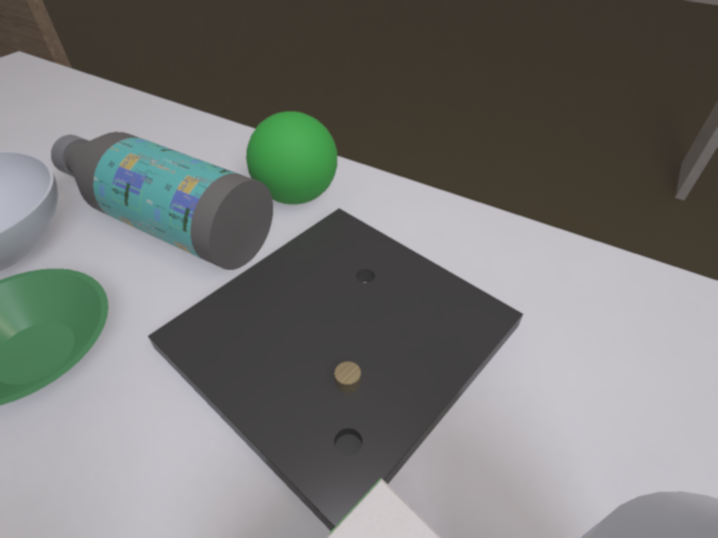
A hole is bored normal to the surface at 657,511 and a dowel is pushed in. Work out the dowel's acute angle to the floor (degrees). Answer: 34
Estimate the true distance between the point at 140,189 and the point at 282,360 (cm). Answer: 14
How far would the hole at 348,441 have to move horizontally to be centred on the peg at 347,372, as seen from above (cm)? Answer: 3
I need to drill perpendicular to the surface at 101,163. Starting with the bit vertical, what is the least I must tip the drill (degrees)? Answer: 36
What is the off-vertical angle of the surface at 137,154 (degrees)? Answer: 83
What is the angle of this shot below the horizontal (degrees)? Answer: 46
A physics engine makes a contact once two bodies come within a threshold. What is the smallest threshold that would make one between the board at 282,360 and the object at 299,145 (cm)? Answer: 2
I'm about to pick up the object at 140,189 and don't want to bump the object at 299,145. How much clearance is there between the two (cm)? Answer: 1
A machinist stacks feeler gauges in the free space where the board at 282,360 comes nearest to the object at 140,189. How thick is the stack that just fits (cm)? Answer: 1
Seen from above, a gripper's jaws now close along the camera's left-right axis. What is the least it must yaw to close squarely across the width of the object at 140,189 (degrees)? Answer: 60
